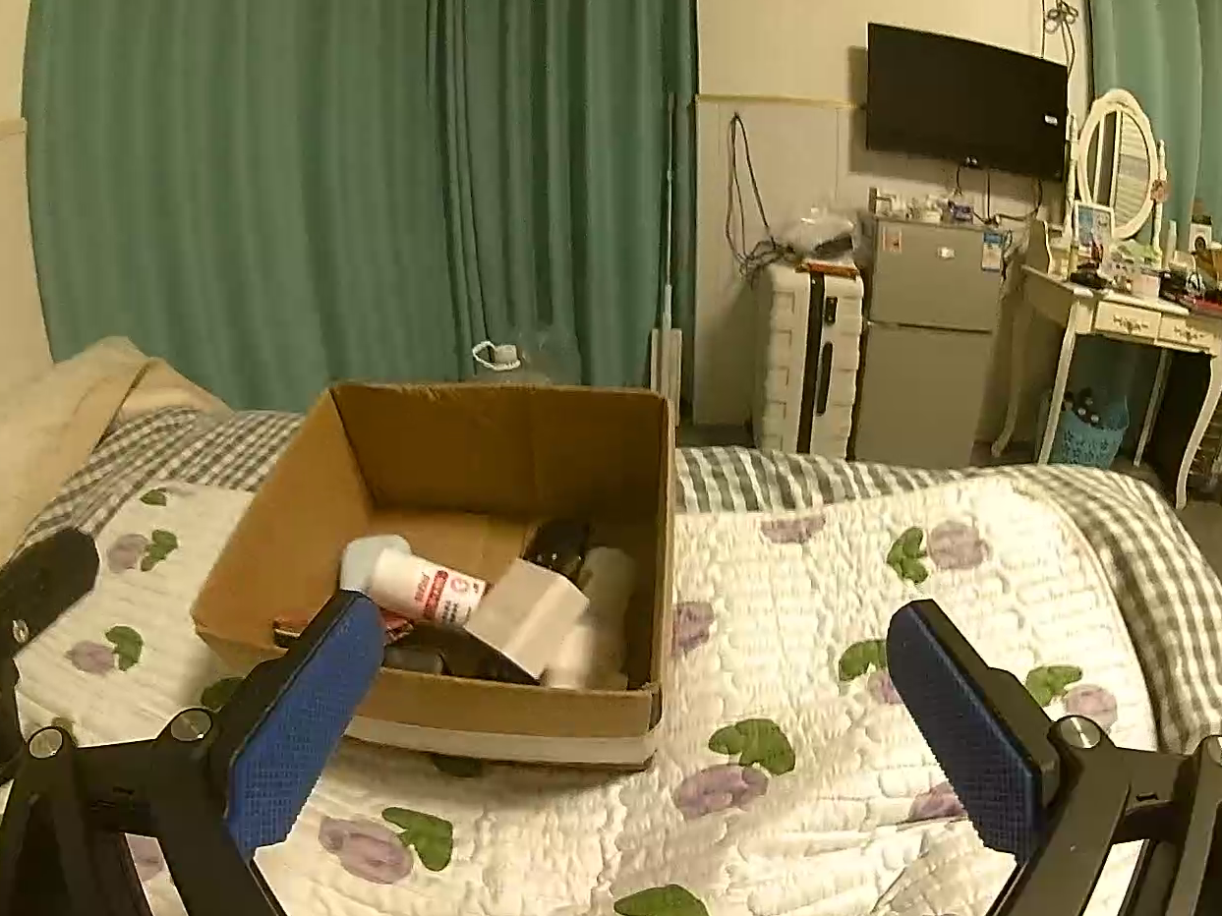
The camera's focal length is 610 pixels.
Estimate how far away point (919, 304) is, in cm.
156.6
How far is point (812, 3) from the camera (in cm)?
161.3
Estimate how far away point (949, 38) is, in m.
1.491
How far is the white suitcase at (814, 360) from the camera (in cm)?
176.4
